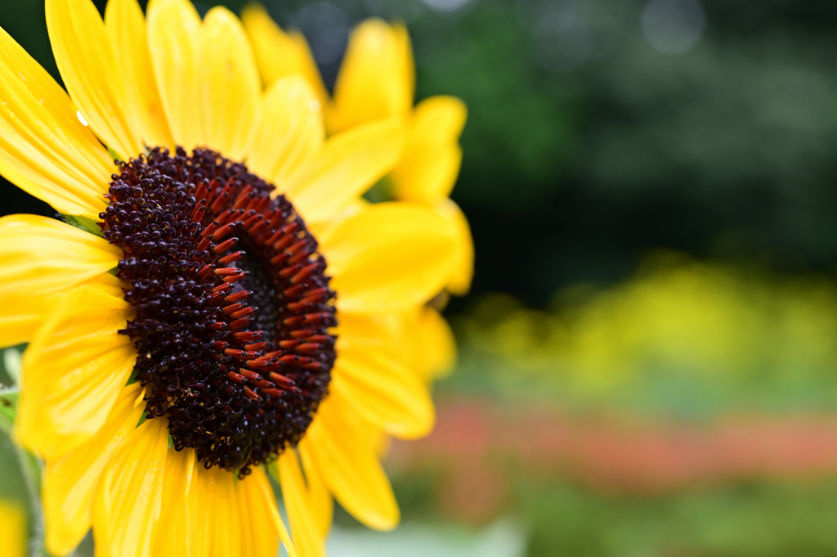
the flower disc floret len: 6.8 centimetres
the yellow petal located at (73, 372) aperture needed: 1.9 centimetres
